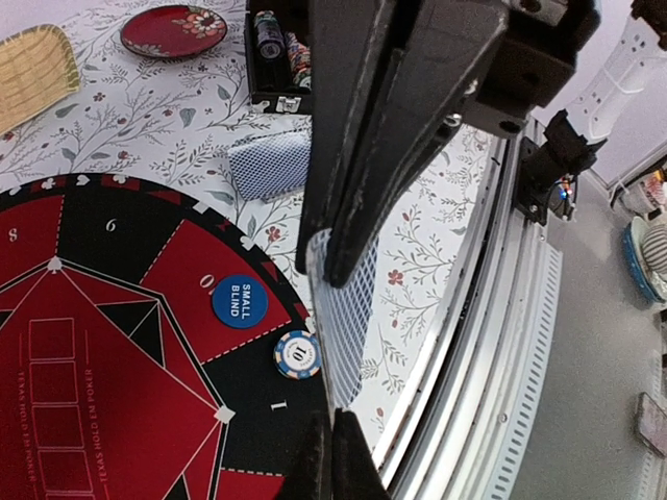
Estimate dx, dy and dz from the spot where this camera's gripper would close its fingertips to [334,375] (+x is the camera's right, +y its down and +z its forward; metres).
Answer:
(0.001, -0.014, 0.006)

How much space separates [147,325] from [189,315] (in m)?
0.037

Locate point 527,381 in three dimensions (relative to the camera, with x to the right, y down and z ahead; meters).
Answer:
(0.230, 0.159, 0.351)

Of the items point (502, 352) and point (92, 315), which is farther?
point (502, 352)

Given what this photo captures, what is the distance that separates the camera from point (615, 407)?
1.239 ft

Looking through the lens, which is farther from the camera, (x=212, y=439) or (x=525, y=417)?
(x=525, y=417)

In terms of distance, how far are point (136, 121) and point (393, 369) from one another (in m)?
0.383

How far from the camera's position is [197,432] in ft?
0.785

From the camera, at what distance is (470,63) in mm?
67

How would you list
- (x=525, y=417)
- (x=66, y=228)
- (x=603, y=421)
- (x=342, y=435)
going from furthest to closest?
(x=603, y=421) → (x=525, y=417) → (x=66, y=228) → (x=342, y=435)

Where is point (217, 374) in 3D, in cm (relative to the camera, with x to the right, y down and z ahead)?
(-9.2, 10.4, 26.5)

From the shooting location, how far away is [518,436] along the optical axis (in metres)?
0.316

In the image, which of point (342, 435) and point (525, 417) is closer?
point (342, 435)

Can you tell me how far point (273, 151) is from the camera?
0.382m

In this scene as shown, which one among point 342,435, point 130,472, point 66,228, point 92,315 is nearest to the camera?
point 342,435

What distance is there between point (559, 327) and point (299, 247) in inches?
18.06

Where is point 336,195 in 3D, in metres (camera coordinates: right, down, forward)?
(0.001, -0.012, 0.081)

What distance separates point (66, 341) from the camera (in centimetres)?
23.3

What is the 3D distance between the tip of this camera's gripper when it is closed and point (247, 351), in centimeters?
20.4

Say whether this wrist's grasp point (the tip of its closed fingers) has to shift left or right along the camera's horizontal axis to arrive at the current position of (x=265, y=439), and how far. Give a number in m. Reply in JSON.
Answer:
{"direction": "left", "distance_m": 0.053}

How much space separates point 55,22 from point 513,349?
2.703 ft

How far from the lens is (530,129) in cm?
61.1

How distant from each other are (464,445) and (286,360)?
0.675 ft

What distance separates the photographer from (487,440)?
306 millimetres

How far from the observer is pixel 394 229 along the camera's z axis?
0.387m

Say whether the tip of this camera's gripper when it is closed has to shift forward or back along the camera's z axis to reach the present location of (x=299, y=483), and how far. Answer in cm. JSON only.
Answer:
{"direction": "back", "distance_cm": 3.5}

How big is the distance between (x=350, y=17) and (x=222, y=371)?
0.879ft
